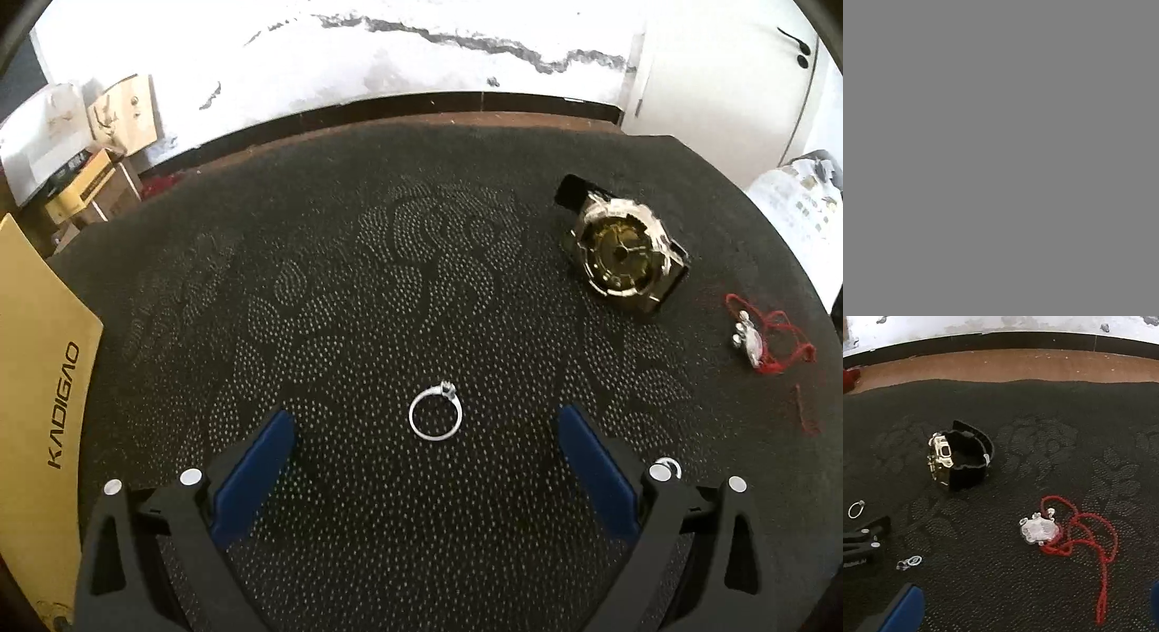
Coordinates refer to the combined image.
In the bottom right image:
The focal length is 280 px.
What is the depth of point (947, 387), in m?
0.374
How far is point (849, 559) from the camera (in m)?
0.166
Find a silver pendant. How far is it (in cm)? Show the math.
Position in the image: (1037, 529)
Edge pixels: (1021, 535), (1056, 523)
Size in the image = √((1056 - 1021)² + (535 - 523)²) = 37 px
Real size ≈ 3.1 cm
Distance from the camera = focal length · real size / size in the image = 280 · 3.1 / 37 = 23.5 cm
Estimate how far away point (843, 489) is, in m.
0.265
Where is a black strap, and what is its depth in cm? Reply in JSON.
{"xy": [957, 458], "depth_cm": 25.8}
